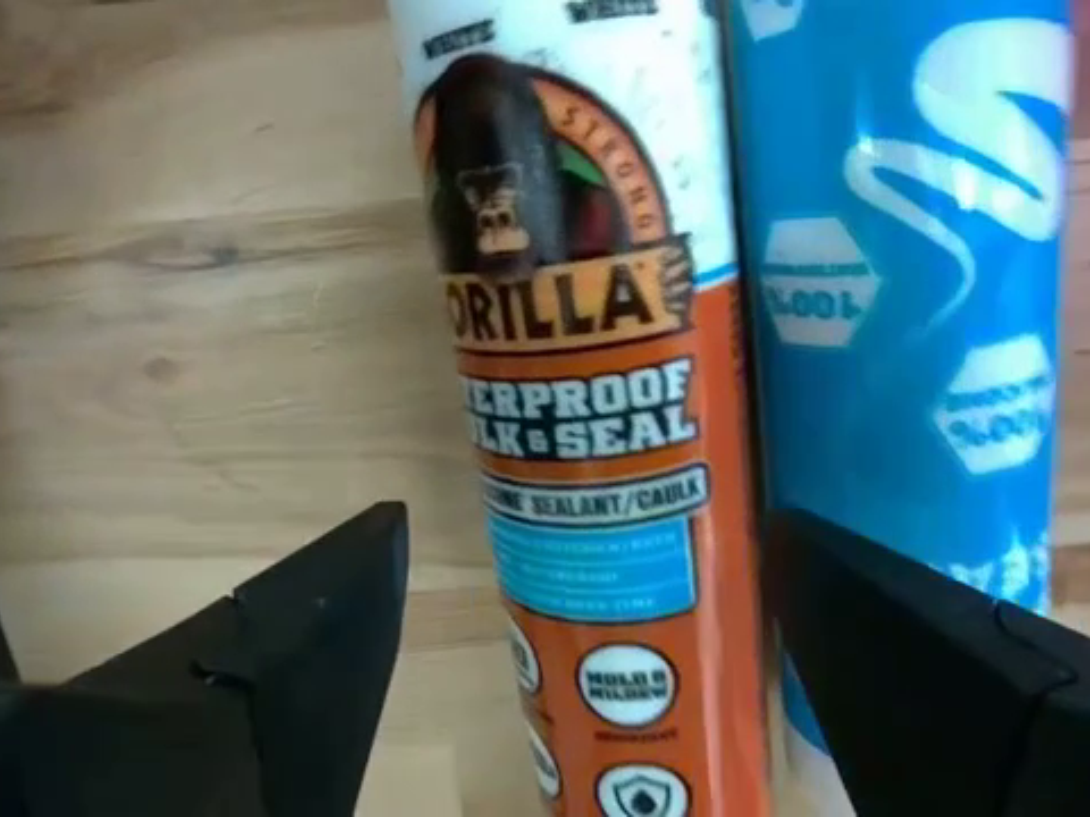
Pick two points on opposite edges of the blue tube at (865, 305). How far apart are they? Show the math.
Real size ≈ 4.8 cm
Edge pixels: (755, 305), (1057, 305)
Size in pixels = 1057 - 755 = 302 px
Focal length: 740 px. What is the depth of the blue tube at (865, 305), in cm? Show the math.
Distance from the camera = focal length × real size / size in pixels = 740 × 4.8 / 302 = 11.8 cm
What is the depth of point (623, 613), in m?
0.13
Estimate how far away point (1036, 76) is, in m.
0.10
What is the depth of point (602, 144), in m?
0.10
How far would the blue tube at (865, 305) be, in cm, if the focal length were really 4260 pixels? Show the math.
Distance from the camera = focal length × real size / size in pixels = 4260 × 4.8 / 302 = 67.7 cm
